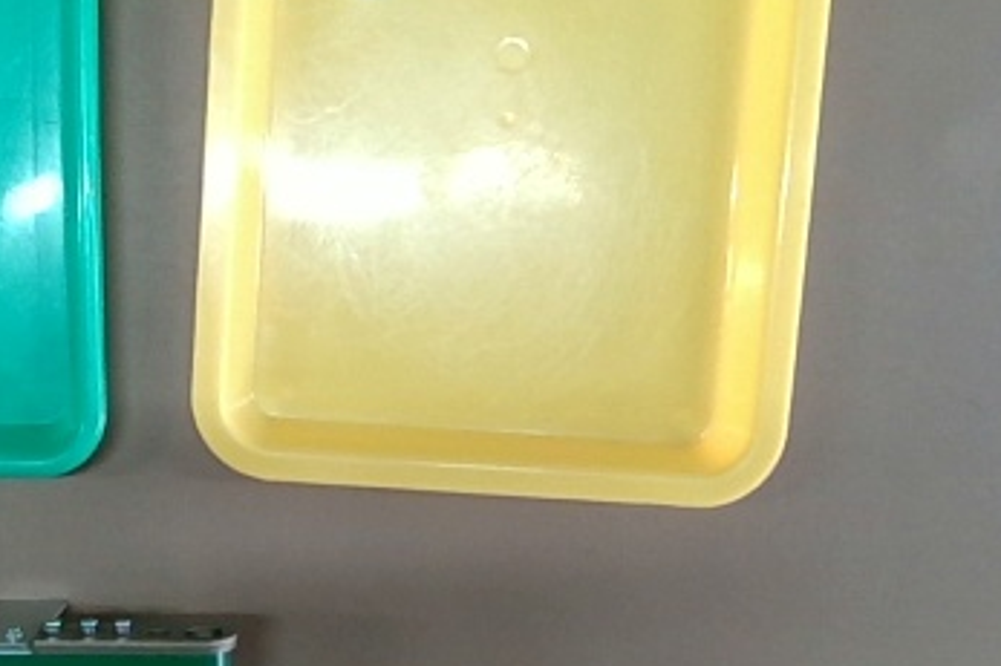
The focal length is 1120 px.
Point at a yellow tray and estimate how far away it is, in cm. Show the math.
Pixel: (486, 474)
Edges: (209, 82), (816, 122)
Apparent span = sqrt((816 - 209)**2 + (122 - 82)**2) = 608 px
True span ~ 26.3 cm
Distance from the camera = focal length * true span / apparent span = 1120 * 26.3 / 608 = 48.4 cm
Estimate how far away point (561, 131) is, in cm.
50.9
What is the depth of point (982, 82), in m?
0.513
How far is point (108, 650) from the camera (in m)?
0.457
